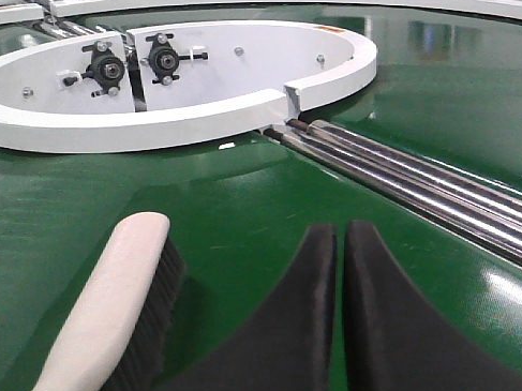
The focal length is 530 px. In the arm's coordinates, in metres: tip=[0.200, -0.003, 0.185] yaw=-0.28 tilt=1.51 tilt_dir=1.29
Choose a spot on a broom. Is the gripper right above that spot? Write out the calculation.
Broom: pixel (104, 309)
Where the gripper would land: (339, 260)
Gap right in the picture ≈ -0.121 m
Gap up in the picture ≈ 0.118 m, ignoring height (the point only appears below the landing spot because of the viewpoint)
Picture right, in the arm's axes = (cos(yaw), sin(yaw)) = (cos(-0.28), sin(-0.28)) = (0.961, -0.276)
Picture up, in the arm's axes = (-sin(yaw), cos(yaw)) = (0.276, 0.961)
Move = gap right × picture right + gap up × picture up = -0.121 × (0.961, -0.276) + 0.118 × (0.276, 0.961) = (-0.084, 0.147) m
Goal = tip + move = (0.200, -0.003) + (-0.084, 0.147) = (0.116, 0.144) m
Length of the move = √((-0.084)² + 0.147²) = 0.169 m
Lined up (within 0.02 m)? 0.169 ≥ 0.02, so no
